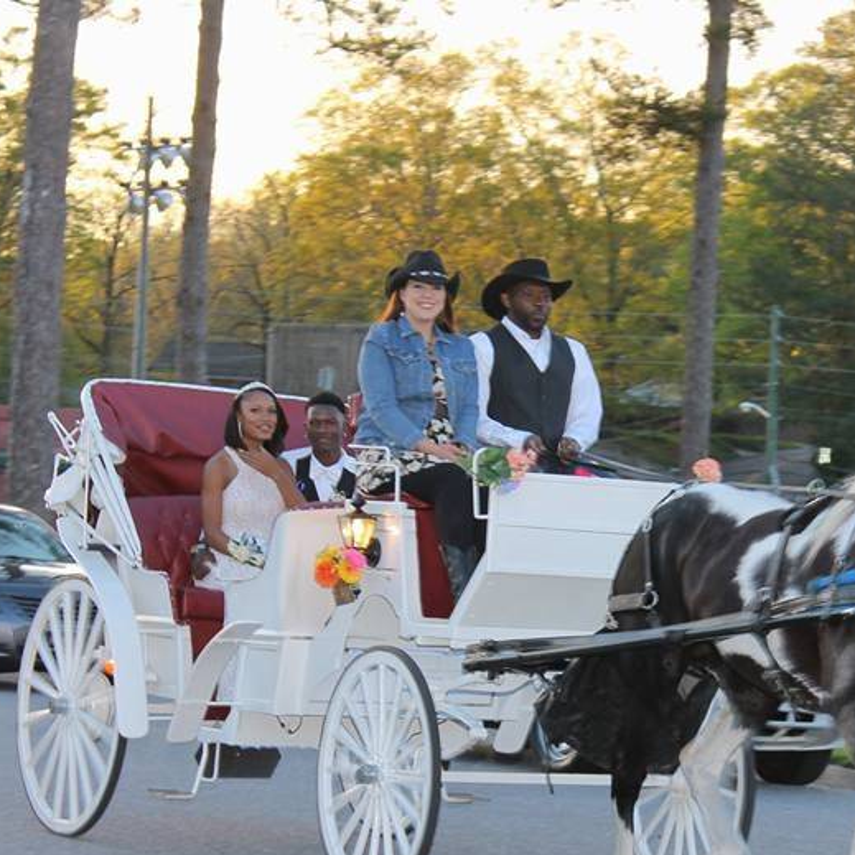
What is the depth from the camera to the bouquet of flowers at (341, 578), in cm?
895.7
